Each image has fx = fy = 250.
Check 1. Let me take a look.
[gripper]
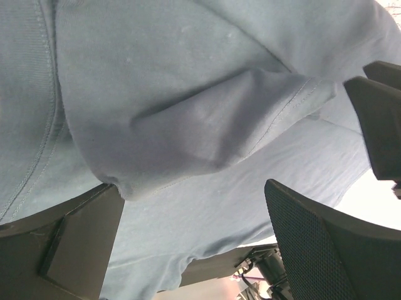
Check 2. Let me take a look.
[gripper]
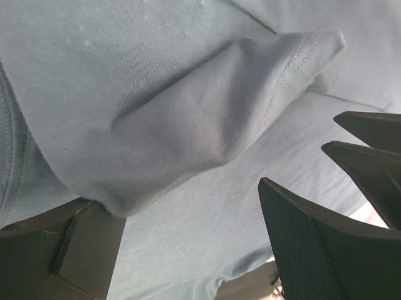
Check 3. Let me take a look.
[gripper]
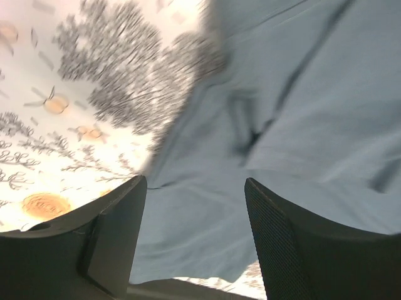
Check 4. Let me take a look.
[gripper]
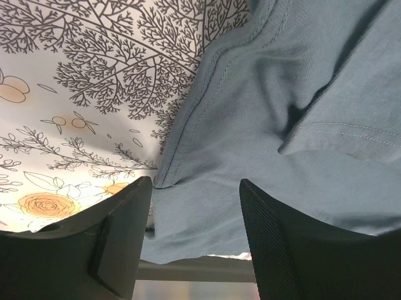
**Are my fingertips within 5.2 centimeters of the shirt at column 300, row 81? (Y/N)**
N

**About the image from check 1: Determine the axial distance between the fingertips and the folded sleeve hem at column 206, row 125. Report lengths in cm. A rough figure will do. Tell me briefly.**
Roughly 3 centimeters ahead of the tips.

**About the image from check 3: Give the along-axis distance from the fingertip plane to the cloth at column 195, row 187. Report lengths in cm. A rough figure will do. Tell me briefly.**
It's 4 centimeters.

